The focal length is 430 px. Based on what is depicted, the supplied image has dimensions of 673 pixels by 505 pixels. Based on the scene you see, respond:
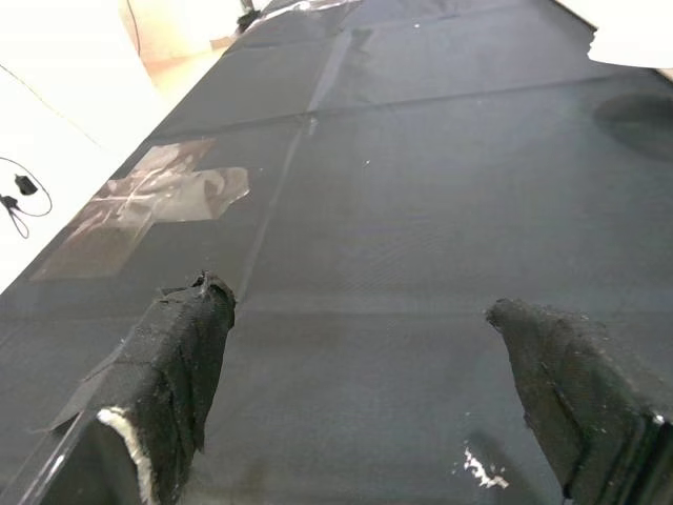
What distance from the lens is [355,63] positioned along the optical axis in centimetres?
48.2

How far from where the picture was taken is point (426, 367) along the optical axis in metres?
0.179

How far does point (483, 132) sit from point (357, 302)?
0.186 meters

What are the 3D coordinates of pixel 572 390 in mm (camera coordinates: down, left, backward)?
(24, -41, -73)

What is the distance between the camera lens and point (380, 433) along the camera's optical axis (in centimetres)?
16.5

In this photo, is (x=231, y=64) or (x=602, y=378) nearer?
(x=602, y=378)

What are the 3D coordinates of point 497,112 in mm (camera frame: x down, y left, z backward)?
(-112, -127, -338)

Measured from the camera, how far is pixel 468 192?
0.266 metres

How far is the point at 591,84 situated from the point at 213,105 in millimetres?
367

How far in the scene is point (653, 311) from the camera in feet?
0.575

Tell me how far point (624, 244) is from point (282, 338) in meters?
0.173

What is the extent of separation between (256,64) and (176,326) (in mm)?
549

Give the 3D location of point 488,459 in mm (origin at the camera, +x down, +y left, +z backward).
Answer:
(73, -53, -150)

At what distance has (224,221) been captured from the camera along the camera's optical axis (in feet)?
0.966

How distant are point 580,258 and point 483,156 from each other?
115 millimetres

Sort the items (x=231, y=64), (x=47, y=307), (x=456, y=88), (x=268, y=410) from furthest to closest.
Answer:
1. (x=231, y=64)
2. (x=456, y=88)
3. (x=47, y=307)
4. (x=268, y=410)

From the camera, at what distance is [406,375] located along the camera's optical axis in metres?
0.179

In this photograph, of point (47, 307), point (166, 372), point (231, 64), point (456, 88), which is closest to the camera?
point (166, 372)

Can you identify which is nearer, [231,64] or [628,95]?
[628,95]

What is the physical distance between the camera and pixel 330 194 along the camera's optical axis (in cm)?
29.5

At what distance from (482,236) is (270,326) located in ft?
0.401

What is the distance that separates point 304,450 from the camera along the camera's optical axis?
16.7 centimetres

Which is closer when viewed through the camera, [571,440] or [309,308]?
[571,440]
